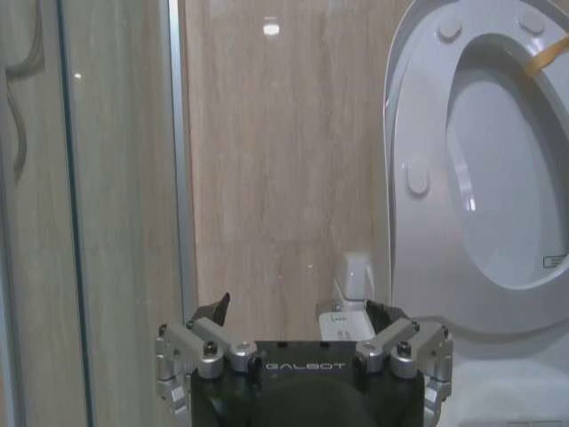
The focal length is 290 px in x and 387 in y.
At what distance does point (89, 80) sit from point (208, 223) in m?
0.40

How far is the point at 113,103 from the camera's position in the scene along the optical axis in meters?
0.73

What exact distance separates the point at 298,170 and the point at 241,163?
15.9 centimetres

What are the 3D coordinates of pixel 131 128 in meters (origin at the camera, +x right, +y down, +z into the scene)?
(-0.387, -0.165, 0.715)

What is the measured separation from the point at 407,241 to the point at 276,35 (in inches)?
23.84

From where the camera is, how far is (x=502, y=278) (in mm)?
442

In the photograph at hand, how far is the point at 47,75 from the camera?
29.48 inches

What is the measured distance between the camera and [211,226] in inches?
31.82

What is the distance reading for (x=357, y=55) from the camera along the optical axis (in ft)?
2.67

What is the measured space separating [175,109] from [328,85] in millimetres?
411

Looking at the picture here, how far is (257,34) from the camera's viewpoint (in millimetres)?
814

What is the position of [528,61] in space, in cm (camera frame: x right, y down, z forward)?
(37.4, -18.1, 44.9)

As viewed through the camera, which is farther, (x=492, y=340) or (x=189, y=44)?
(x=189, y=44)

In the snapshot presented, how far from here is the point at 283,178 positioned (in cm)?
80.9

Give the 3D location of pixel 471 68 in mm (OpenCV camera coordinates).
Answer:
(298, -182, 469)

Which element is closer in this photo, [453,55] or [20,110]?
[453,55]

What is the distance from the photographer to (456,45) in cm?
45.0

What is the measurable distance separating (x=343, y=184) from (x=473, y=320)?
44.8 centimetres

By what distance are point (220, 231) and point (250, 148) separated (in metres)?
0.19

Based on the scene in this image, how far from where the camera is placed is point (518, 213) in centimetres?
44.8

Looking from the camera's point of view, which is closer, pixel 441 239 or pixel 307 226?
pixel 441 239
